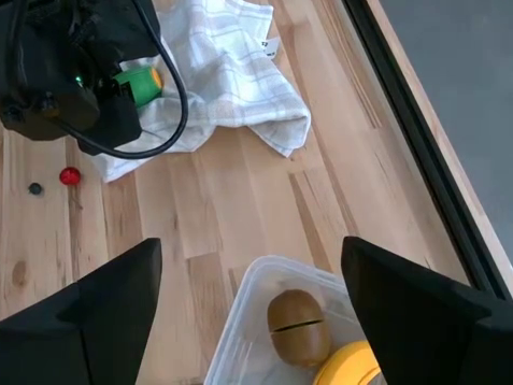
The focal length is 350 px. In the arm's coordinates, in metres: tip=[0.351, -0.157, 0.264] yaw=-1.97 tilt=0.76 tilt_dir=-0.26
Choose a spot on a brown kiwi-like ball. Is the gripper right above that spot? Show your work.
Brown kiwi-like ball: at (293, 319)
Going straight down, the gripper lands at: (266, 307)
Gap right in the image ≈ 0.023 m
Gap up in the image ≈ -0.012 m
Image right, in the arm's axes = (cos(yaw), sin(yaw)) = (cos(-1.97), sin(-1.97)) = (-0.389, -0.921)
Image up, in the arm's axes = (-sin(yaw), cos(yaw)) = (0.921, -0.389)
Move = gap right × image right + gap up × image up = 0.023 × (-0.389, -0.921) + (-0.012) × (0.921, -0.389) = (-0.020, -0.017) m
Goal = tip + move = (0.351, -0.157) + (-0.020, -0.017) = (0.331, -0.174) m
Length of the move = √((-0.020)² + (-0.017)²) = 0.026 m
Lined up (within 0.02 m)? 0.026 ≥ 0.02, so no
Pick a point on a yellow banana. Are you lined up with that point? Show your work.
Yellow banana: at (351, 366)
Going straight down, the gripper lands at: (266, 307)
Gap right in the image ≈ 0.071 m
Gap up in the image ≈ -0.049 m
Image right, in the arm's axes = (cos(yaw), sin(yaw)) = (cos(-1.97), sin(-1.97)) = (-0.389, -0.921)
Image up, in the arm's axes = (-sin(yaw), cos(yaw)) = (0.921, -0.389)
Move = gap right × image right + gap up × image up = 0.071 × (-0.389, -0.921) + (-0.049) × (0.921, -0.389) = (-0.073, -0.046) m
Goal = tip + move = (0.351, -0.157) + (-0.073, -0.046) = (0.278, -0.203) m
Length of the move = √((-0.073)² + (-0.046)²) = 0.086 m
Lined up (within 0.02 m)? 0.086 ≥ 0.02, so no
